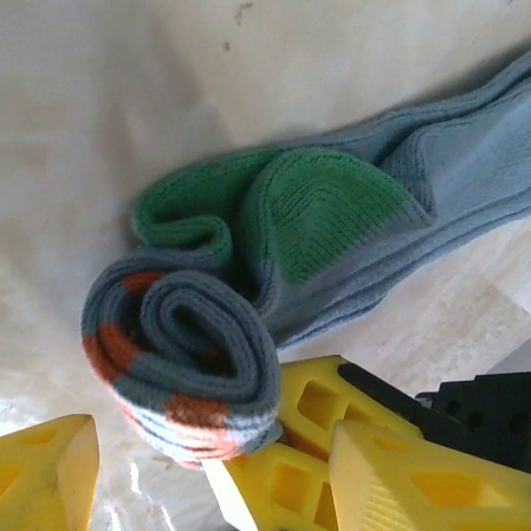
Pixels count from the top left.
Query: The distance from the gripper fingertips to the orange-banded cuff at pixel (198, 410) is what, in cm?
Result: 1.4 centimeters
